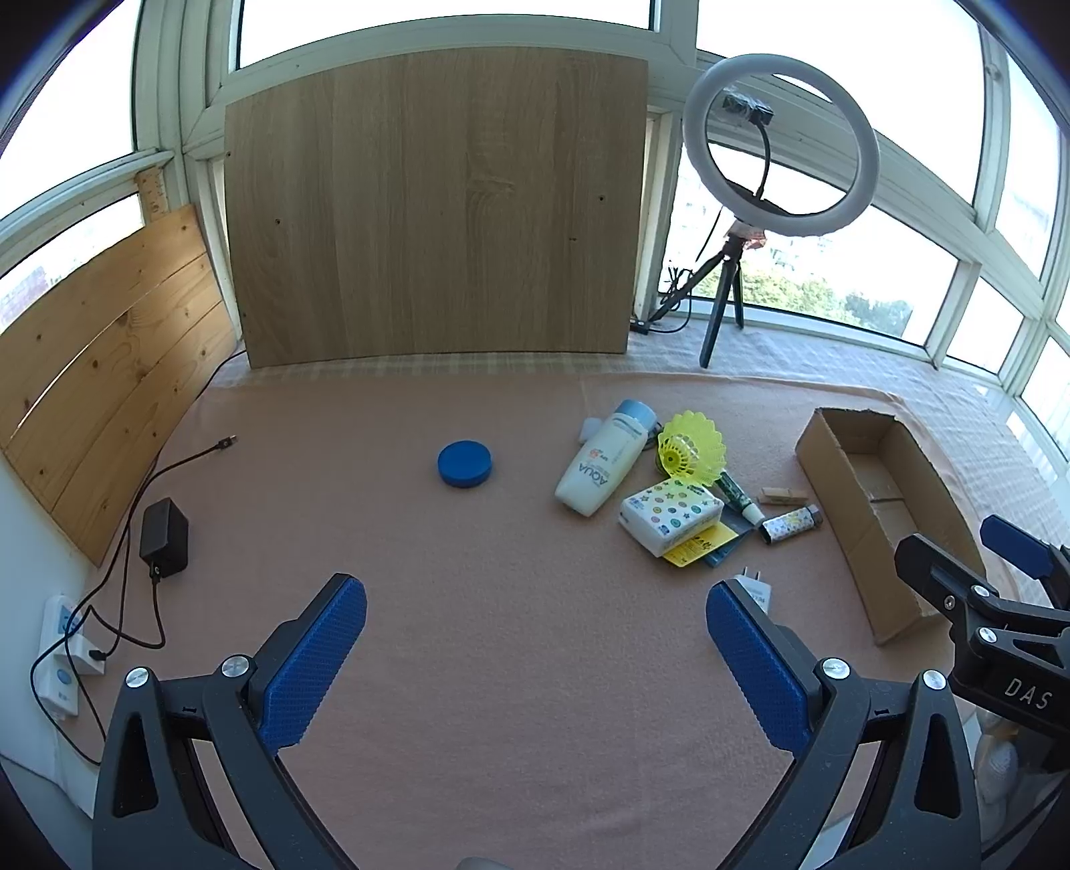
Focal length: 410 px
**Sweeping your gaze from the left side of the picture, which of the yellow shuttlecock or the blue round lid would you notice later?**
The yellow shuttlecock

**Suppose the yellow shuttlecock gets towed away from the blue round lid. Which side of the yellow shuttlecock is at the front, right or left?**
Right

**In the camera image, which way should you move to go from the white AQUA bottle at column 599, row 462 toward the patterned lighter, right or left?**
Right

**Suppose two copies of the patterned lighter slid sideways at the same speed in opposite directions. Which way, right or left, is the one that exits the photo last going?**
Left

